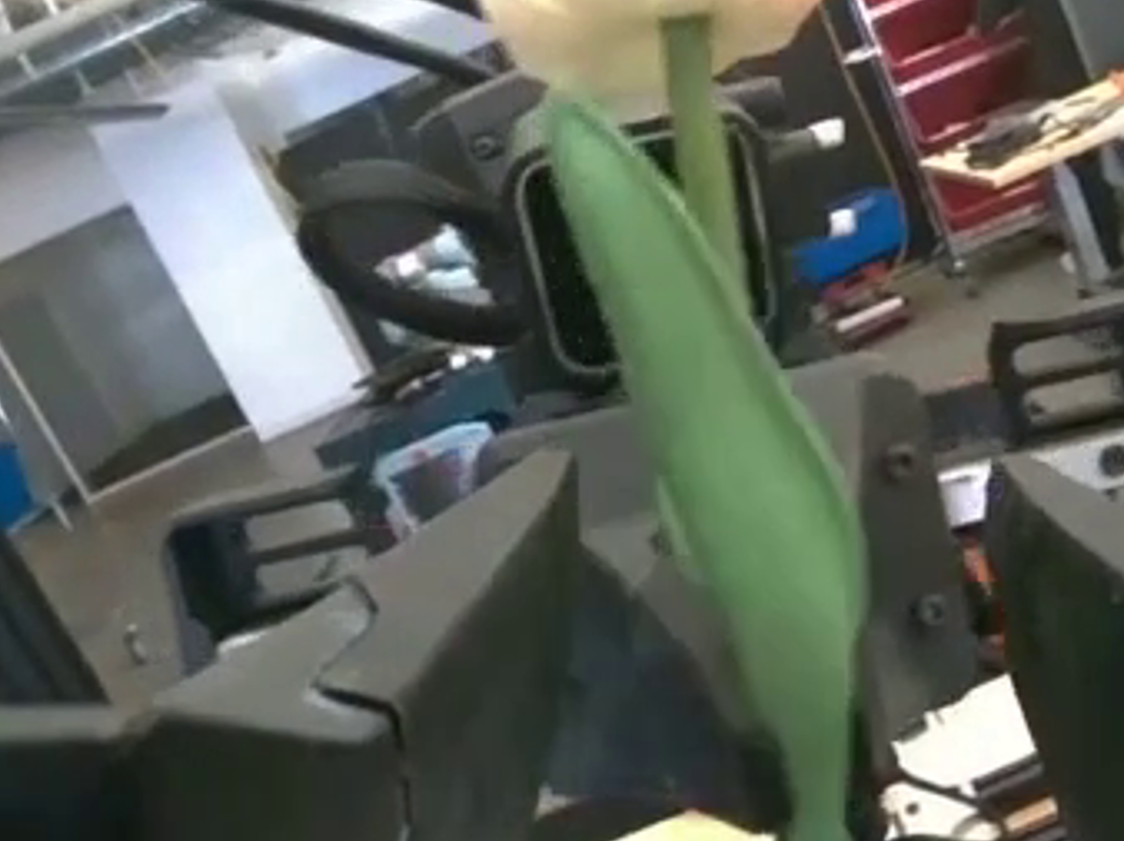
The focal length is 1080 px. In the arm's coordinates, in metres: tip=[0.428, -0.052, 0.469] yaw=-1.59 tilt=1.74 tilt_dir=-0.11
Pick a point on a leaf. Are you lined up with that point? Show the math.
Leaf: at (719, 470)
Going straight down, the gripper lands at: (793, 491)
Error right in the image ≈ -0.005 m
Error up in the image ≈ -0.009 m
Image right, in the arm's axes = (cos(yaw), sin(yaw)) = (cos(-1.59), sin(-1.59)) = (-0.019, -1.000)
Image up, in the arm's axes = (-sin(yaw), cos(yaw)) = (1.000, -0.019)
Move = error right × image right + error up × image up = -0.005 × (-0.019, -1.000) + (-0.009) × (1.000, -0.019) = (-0.009, 0.005) m
New position = tip + move = (0.428, -0.052) + (-0.009, 0.005) = (0.419, -0.047) m
Distance to move = √((-0.009)² + 0.005²) = 0.010 m
Lined up (within 0.02 m)? 0.010 < 0.02, so yes
